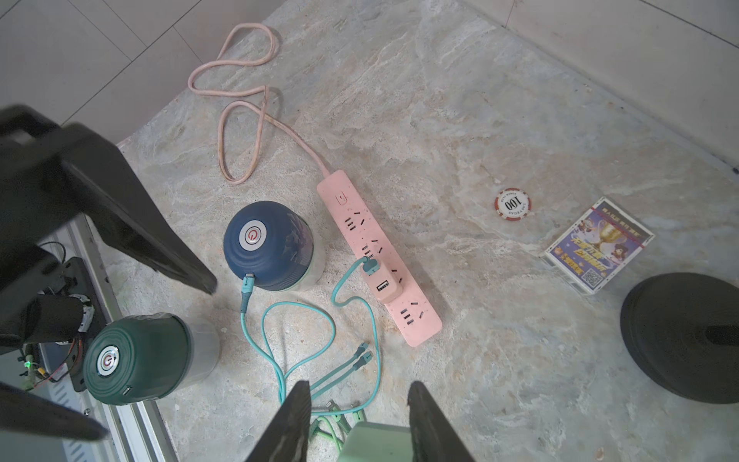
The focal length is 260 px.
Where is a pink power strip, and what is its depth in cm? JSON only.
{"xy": [414, 315], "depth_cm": 29.4}
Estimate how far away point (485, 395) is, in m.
0.286
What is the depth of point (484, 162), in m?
0.350
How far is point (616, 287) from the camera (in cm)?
28.6
